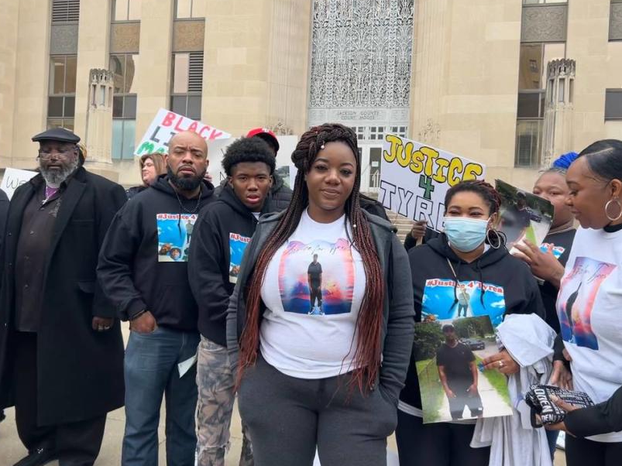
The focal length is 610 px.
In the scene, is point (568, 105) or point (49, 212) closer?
point (49, 212)

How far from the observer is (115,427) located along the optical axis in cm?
487

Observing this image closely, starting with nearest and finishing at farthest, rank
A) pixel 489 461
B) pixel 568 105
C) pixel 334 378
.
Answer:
pixel 334 378, pixel 489 461, pixel 568 105

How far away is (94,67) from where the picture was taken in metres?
24.1

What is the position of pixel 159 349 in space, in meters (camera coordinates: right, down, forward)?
(-0.85, 0.66, 3.48)

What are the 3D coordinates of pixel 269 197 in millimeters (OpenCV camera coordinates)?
(-239, -202, 3529)

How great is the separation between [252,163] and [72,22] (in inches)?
978

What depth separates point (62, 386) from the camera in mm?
3937

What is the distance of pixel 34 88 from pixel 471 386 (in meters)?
26.3

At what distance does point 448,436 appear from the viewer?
9.15 feet

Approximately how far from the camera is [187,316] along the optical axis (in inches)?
138

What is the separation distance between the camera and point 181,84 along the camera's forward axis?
23.5m

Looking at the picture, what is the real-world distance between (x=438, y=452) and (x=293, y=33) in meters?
21.8

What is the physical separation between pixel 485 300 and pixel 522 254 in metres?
0.35

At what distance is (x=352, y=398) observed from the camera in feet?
7.46

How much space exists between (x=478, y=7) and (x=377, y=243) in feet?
65.7

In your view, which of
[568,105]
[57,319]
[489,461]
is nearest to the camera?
[489,461]

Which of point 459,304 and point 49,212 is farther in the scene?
point 49,212

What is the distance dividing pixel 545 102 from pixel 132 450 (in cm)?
1889

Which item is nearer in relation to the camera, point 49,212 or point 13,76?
point 49,212

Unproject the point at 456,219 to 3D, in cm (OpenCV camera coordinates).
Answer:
(69, -6, 287)

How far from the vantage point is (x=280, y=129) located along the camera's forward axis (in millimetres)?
22587

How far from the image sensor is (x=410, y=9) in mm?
22439
